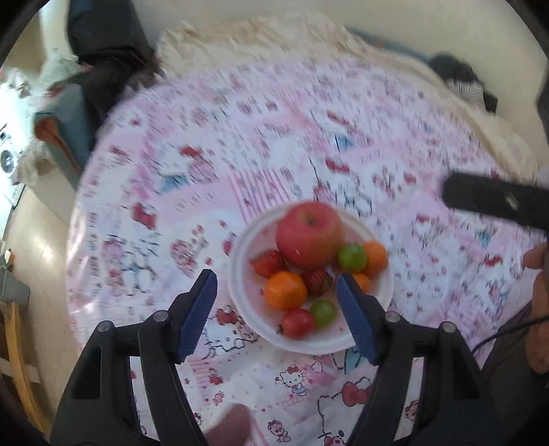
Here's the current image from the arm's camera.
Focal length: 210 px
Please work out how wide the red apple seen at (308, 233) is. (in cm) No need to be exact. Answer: 7
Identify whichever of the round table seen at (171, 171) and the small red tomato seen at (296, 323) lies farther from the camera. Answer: round table
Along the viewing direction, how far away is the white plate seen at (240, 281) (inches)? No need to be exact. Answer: 9
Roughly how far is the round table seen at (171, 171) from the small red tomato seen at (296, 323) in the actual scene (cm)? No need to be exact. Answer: 30
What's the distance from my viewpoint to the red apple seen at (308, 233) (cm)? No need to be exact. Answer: 22
